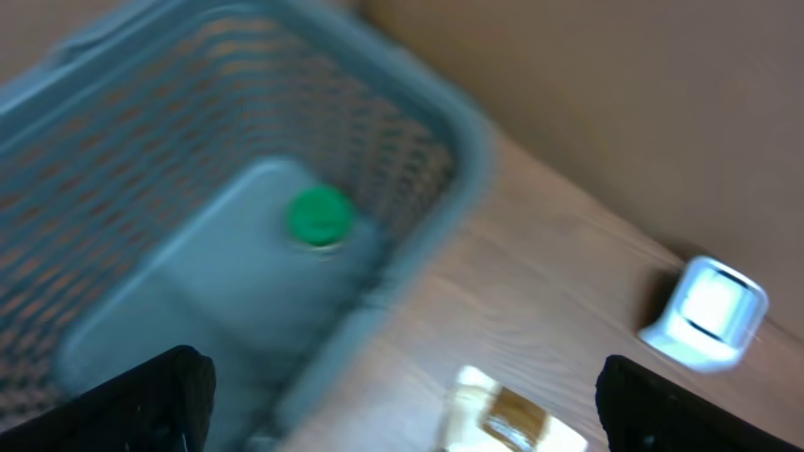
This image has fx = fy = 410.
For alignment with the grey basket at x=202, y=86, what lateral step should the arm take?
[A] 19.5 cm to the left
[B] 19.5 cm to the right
A
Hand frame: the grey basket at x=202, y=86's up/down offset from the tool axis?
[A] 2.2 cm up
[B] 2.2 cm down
A
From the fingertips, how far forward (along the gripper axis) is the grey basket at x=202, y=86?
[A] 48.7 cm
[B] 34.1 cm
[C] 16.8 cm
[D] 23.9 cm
B
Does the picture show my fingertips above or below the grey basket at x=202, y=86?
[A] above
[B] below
B
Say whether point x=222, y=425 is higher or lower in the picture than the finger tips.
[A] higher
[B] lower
B
